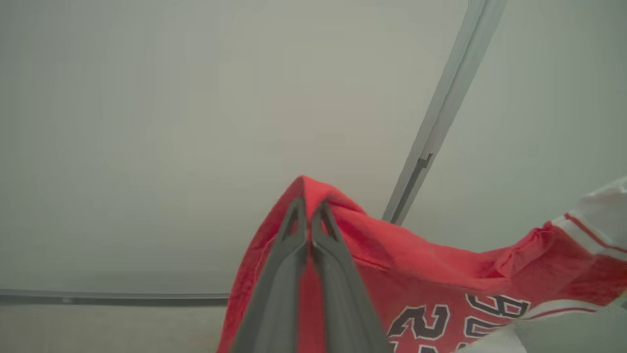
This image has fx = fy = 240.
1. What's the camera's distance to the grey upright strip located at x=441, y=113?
Depth: 0.454 m.
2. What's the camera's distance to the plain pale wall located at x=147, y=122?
Depth: 0.360 m.
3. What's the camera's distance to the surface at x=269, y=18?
Depth: 0.333 m.
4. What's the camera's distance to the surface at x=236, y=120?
Depth: 0.389 m.
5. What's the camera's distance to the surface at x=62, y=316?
Depth: 0.268 m.
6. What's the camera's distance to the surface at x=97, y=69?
Depth: 0.315 m.
